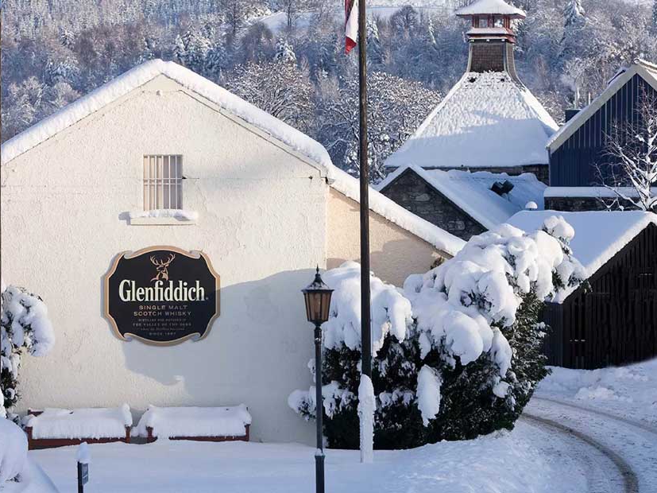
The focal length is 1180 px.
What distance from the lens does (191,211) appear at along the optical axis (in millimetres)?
20734

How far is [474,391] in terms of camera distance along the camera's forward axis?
19782mm

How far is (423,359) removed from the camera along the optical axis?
64.1ft

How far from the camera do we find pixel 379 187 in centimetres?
4234

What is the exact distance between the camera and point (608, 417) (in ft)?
76.8

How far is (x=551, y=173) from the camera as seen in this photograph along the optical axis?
46.1 meters

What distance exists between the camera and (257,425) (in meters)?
20.8

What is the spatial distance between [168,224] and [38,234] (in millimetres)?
2287

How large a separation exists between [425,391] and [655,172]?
21458mm

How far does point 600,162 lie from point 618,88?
2866mm

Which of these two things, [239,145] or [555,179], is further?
[555,179]

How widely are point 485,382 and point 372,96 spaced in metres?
60.5

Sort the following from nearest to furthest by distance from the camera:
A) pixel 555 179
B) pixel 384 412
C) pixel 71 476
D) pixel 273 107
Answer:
pixel 71 476 < pixel 384 412 < pixel 555 179 < pixel 273 107

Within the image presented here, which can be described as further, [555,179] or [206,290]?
[555,179]

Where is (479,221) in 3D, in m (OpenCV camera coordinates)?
(5.01, -0.83, 39.28)

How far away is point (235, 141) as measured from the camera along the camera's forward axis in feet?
68.4

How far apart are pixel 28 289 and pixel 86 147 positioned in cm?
269

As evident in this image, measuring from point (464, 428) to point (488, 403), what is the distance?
1.95 ft

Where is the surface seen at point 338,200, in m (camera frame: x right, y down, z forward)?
(0.19, -0.83, 21.58)

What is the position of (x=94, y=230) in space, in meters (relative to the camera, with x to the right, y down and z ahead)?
(-4.09, -0.29, 20.72)

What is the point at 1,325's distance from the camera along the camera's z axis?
1951 centimetres

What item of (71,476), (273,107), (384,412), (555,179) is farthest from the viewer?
(273,107)

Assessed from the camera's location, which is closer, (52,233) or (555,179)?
(52,233)
